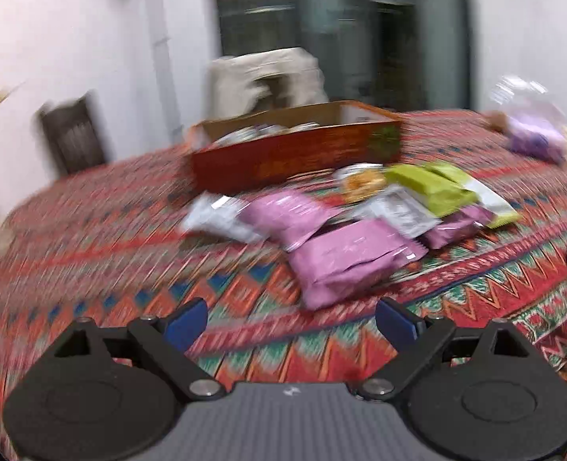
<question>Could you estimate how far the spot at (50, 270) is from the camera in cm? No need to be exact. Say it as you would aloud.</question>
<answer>Twenty-eight centimetres.</answer>
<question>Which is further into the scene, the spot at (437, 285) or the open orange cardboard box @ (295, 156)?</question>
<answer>The open orange cardboard box @ (295, 156).</answer>
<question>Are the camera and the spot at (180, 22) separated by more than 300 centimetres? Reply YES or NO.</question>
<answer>NO.</answer>
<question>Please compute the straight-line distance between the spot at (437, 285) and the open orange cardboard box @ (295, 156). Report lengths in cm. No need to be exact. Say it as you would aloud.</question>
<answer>Twenty-five centimetres.</answer>
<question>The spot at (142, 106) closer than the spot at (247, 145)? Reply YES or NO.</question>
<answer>NO.</answer>
